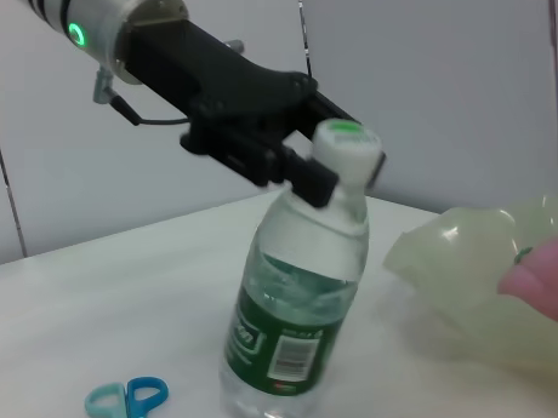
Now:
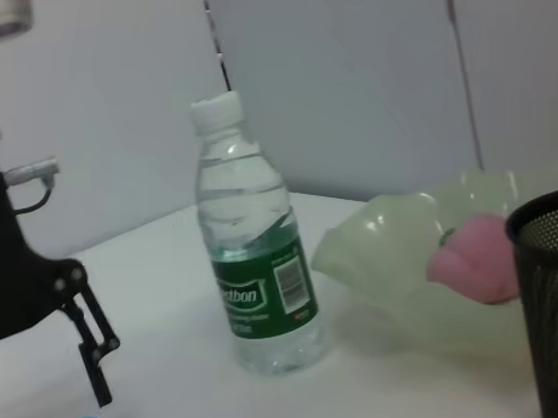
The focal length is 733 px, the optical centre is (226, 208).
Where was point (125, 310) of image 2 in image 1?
[189, 284]
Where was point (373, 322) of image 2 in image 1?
[436, 329]
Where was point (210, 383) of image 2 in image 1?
hidden
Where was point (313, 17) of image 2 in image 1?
[409, 23]
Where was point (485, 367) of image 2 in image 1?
[548, 386]
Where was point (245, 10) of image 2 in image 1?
[340, 9]
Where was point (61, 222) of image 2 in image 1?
[133, 193]
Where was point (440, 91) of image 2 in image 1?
[531, 112]
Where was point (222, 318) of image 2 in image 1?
hidden
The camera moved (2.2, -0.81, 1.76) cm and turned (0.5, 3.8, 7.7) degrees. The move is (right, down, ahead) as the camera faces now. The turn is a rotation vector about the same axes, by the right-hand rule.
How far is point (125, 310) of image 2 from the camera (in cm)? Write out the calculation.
Match in image 1: (189, 284)
Lens distortion: small
With the camera's turn undone = (189, 284) rotated by (-0.5, -3.8, -7.7) degrees = (151, 298)
Parallax in x = 151 - 125 = 26 px
Pixels from centre = 151 - 226 = -75 px
Depth = (focal length * move right - pixels from centre * move ahead) / parallax = (733 * 2.2 - (-75) * 1.76) / 26 = (1612.6 - (-132)) / 26 = 1744.6 / 26 = 67.1 cm
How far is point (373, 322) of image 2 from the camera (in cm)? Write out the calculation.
Match in image 1: (436, 329)
Lens distortion: small
With the camera's turn undone = (436, 329) rotated by (-0.5, -3.8, -7.7) degrees = (399, 308)
Parallax in x = 399 - 373 = 26 px
Pixels from centre = 399 - 226 = 173 px
Depth = (focal length * move right - pixels from centre * move ahead) / parallax = (733 * 2.2 - 173 * 1.76) / 26 = (1612.6 - 304.48) / 26 = 1308.12 / 26 = 50.3 cm
